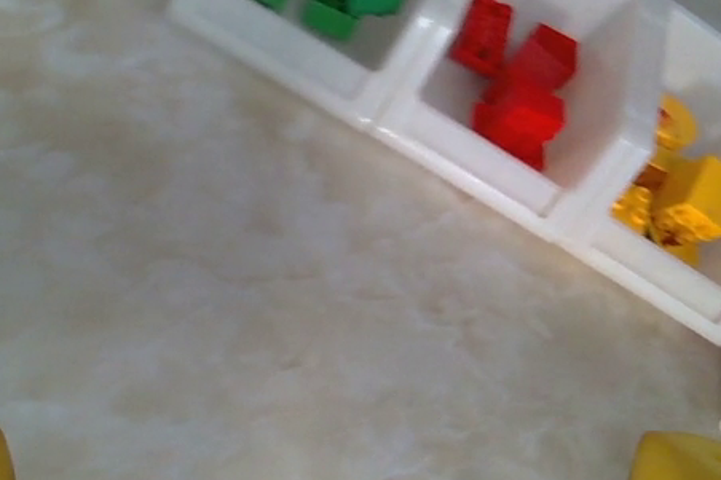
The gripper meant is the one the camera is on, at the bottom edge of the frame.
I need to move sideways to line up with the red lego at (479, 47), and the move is 102 millimeters to the right.
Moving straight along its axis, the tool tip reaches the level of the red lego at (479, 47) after 344 millimeters.
